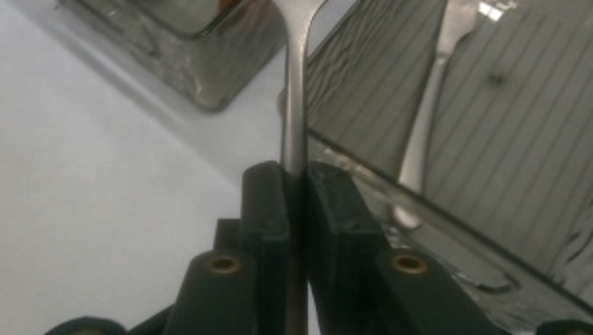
<question>Does the fork seen at (295, 22) appear closer to the camera than the spot at (590, 283) in this picture? Reply YES or NO.</question>
<answer>YES.</answer>
<question>At what distance from the camera does the spot at (394, 144) appear, in centimetres?</question>
<answer>25.2</answer>
<question>Has the spot at (274, 130) got more than 30 centimetres of space between it and the camera? Reply YES or NO.</question>
<answer>NO.</answer>
<question>How far off is the fork seen at (295, 22) from the spot at (150, 252), in centimetres?</question>
<answer>15.9</answer>
<question>In this picture, how far from the camera is the spot at (210, 59), in centimetres?</question>
<answer>20.0</answer>
<question>Is the distance from the camera to the spot at (516, 119) smaller than the distance from the camera to the spot at (221, 14)? Reply YES or NO.</question>
<answer>NO.</answer>
<question>Estimate depth: the spot at (150, 252). (Unit: centimetres)</question>
<answer>22.4</answer>
<question>Calculate the distance from the spot at (274, 130) to the spot at (590, 283). (Unit: centimetres)</question>
<answer>17.0</answer>
